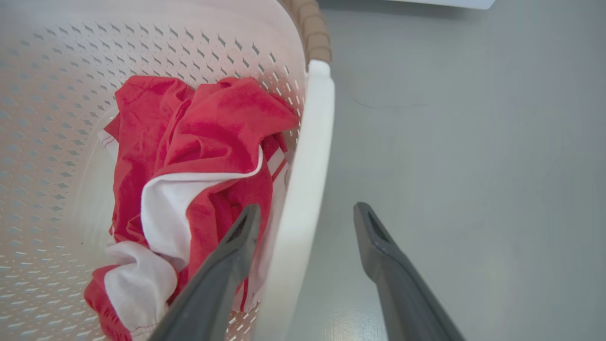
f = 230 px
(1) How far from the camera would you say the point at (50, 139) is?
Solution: About 21.0 cm
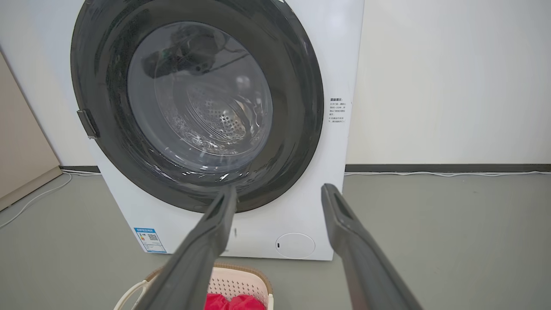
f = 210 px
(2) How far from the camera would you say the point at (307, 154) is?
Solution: About 40.8 cm
